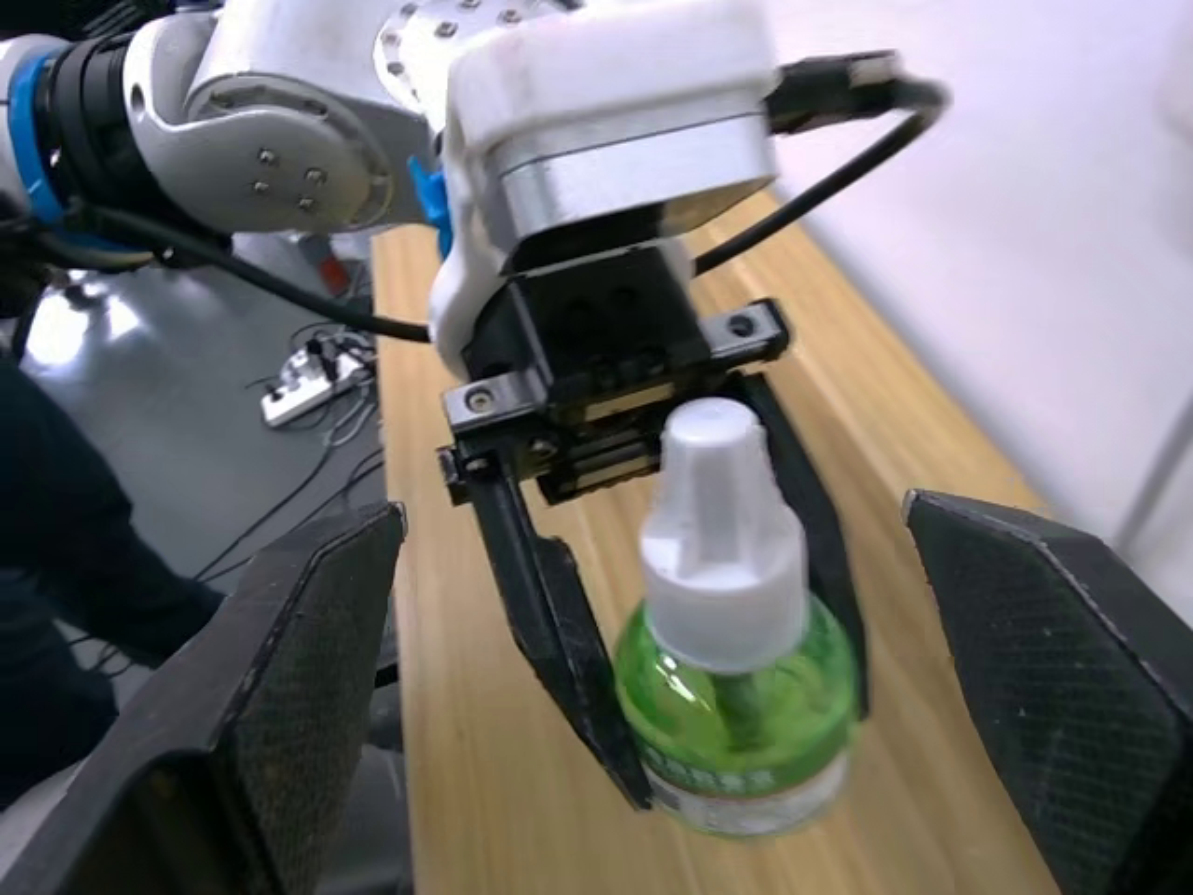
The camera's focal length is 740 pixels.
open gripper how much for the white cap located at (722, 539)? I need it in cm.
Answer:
2.4 centimetres
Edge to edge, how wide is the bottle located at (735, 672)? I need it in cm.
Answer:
3.5 centimetres
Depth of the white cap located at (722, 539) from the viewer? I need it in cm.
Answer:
10.6 centimetres
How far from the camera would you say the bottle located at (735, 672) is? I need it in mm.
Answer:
115 millimetres
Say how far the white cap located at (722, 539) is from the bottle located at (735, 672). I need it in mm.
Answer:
24 millimetres
